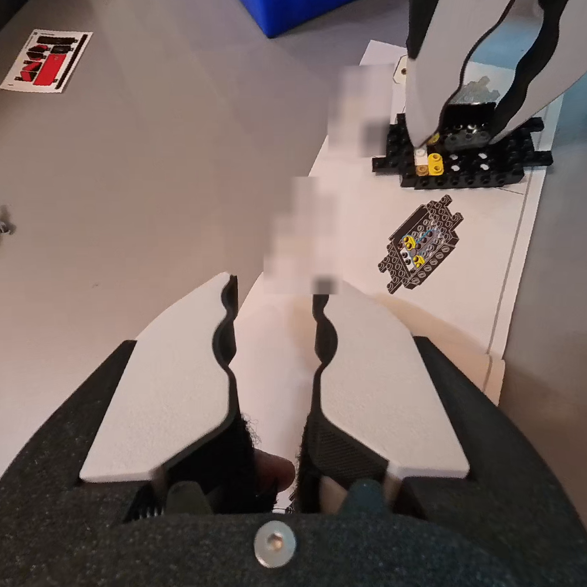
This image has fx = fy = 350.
> is the point at (x=168, y=200) more distant from the lens than the point at (x=169, y=53)
no
> Length of the straight line joining the point at (x=35, y=96) and the point at (x=168, y=200)?
15.1 cm
> Please identify which of the point at (x=507, y=344) and the point at (x=478, y=479) is nearest the camera.
the point at (x=478, y=479)
> How do the point at (x=452, y=487) and the point at (x=35, y=96) compare, which is closer to the camera?
the point at (x=452, y=487)
